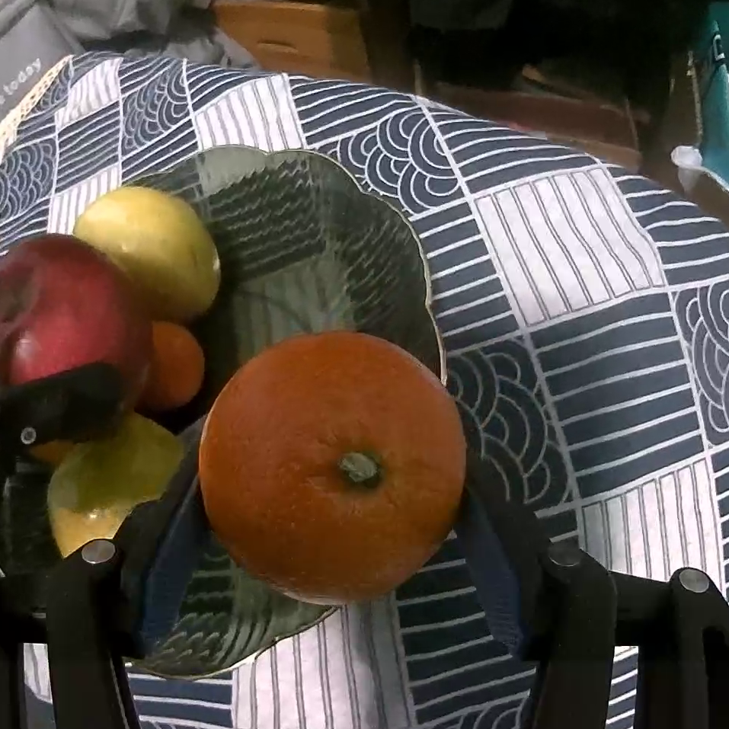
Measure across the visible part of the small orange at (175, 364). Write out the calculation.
True size ≈ 4.1 cm
Edge pixels: (167, 410), (182, 326)
Size in the image = √((182 - 167)² + (410 - 326)²) = 85 px
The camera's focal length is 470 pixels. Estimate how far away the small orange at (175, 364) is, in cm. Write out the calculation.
Distance from the camera = focal length · true size / size in the image = 470 · 4.1 / 85 = 22.7 cm
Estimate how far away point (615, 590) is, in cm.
6.1
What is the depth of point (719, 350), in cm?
15.9
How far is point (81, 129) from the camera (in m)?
0.344
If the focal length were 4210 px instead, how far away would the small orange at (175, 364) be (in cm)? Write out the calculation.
Distance from the camera = focal length · true size / size in the image = 4210 · 4.1 / 85 = 203.1 cm
